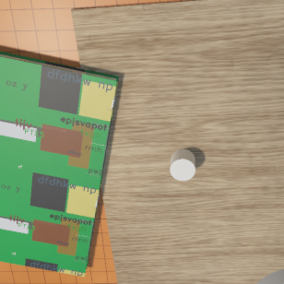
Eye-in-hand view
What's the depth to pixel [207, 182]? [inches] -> 14.5 inches
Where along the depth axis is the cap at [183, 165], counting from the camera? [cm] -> 34.4 centimetres
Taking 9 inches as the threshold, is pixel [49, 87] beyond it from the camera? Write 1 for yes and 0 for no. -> 1
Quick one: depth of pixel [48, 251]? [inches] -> 15.8 inches
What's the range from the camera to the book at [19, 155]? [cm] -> 36.0 centimetres
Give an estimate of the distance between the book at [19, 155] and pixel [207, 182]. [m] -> 0.153 metres
